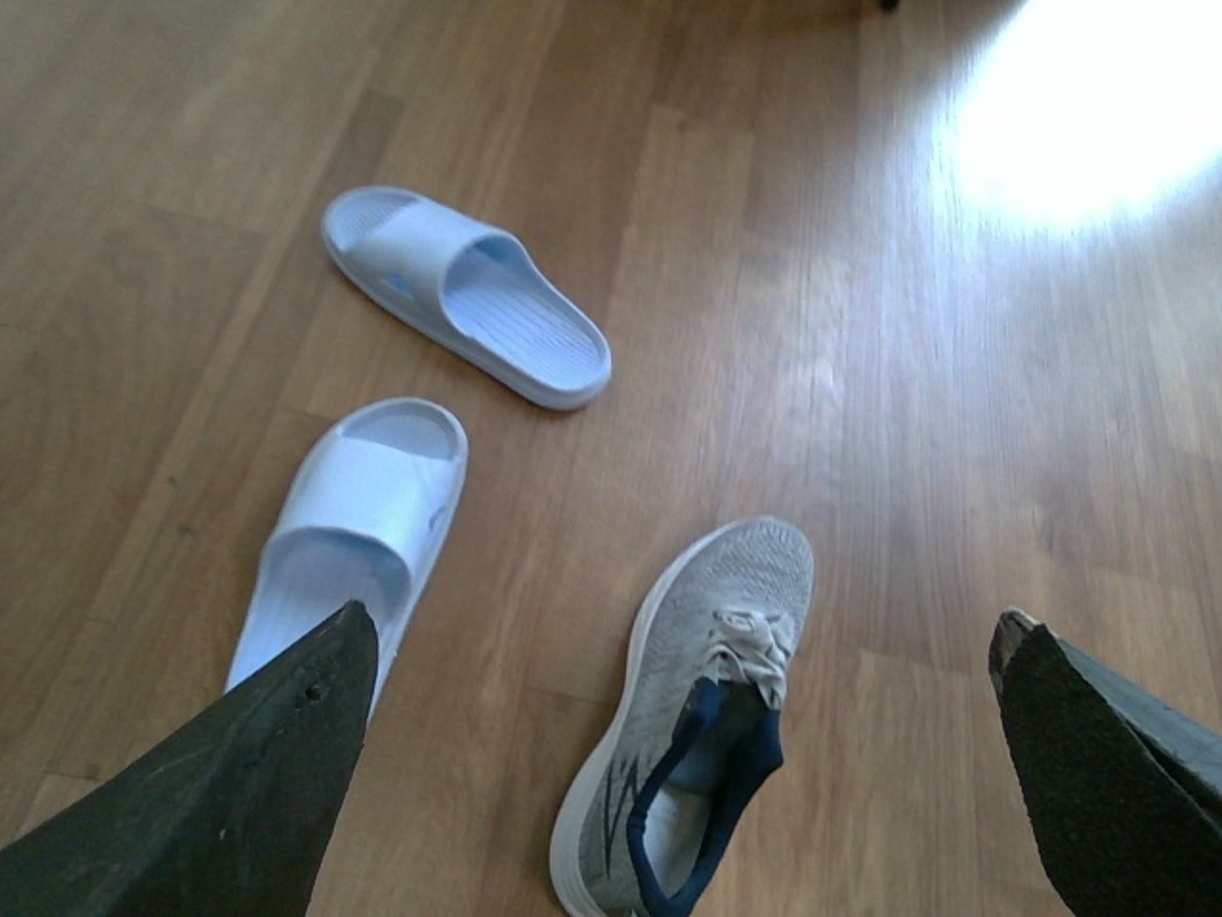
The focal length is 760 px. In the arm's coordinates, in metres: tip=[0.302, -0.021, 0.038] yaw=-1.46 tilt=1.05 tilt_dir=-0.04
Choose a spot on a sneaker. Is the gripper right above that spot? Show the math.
Sneaker: at (707, 717)
Spot straight below the gripper: (436, 830)
Gap right in the picture ≈ 0.117 m
Gap up in the picture ≈ 0.047 m
Picture right, in the arm's axes = (cos(yaw), sin(yaw)) = (cos(-1.46), sin(-1.46)) = (0.111, -0.994)
Picture up, in the arm's axes = (-sin(yaw), cos(yaw)) = (0.994, 0.111)
Move = gap right × picture right + gap up × picture up = 0.117 × (0.111, -0.994) + 0.047 × (0.994, 0.111) = (0.060, -0.111) m
New position = tip + move = (0.302, -0.021) + (0.060, -0.111) = (0.362, -0.132) m
Length of the move = √(0.060² + (-0.111)²) = 0.126 m
Lined up (within 0.02 m)? 0.126 ≥ 0.02, so no
